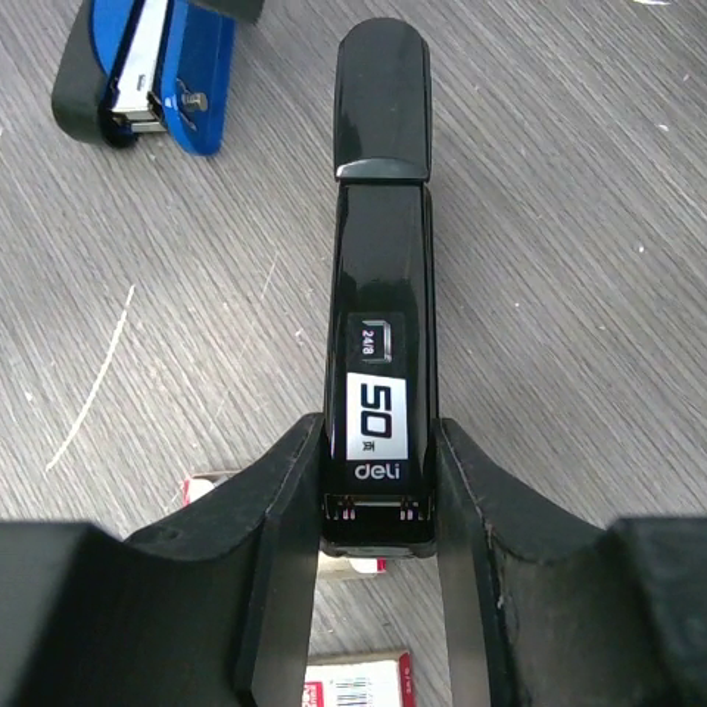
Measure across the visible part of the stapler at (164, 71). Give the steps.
Physical span ≈ 6.6 cm
Edges: (60, 62), (229, 77)
Apparent span = √((229 - 60)² + (77 - 62)²) = 170 px
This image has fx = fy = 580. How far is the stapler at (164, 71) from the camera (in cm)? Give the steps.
Depth = focal length · physical span / apparent span = 580 · 6.6 / 170 = 22.5 cm
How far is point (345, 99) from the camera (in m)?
0.158
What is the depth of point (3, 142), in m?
0.259
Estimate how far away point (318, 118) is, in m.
0.247
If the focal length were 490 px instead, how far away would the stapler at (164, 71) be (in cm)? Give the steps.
Depth = focal length · physical span / apparent span = 490 · 6.6 / 170 = 19.0 cm
